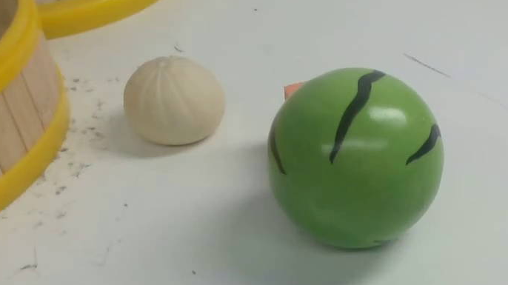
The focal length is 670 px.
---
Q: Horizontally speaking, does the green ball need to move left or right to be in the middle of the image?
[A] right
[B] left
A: [B] left
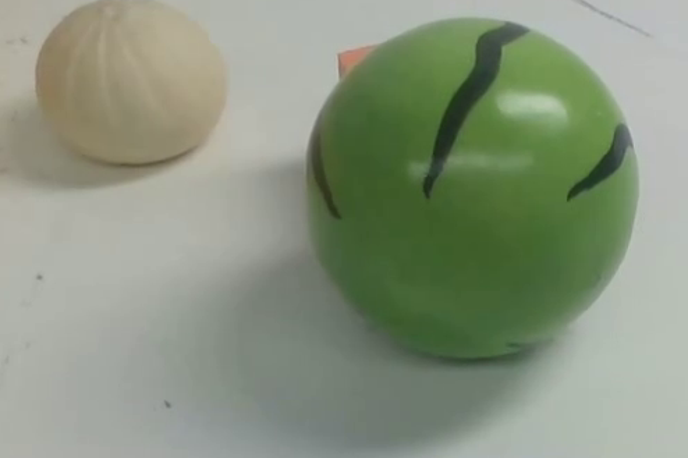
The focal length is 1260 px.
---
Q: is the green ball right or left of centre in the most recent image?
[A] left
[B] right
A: [B] right
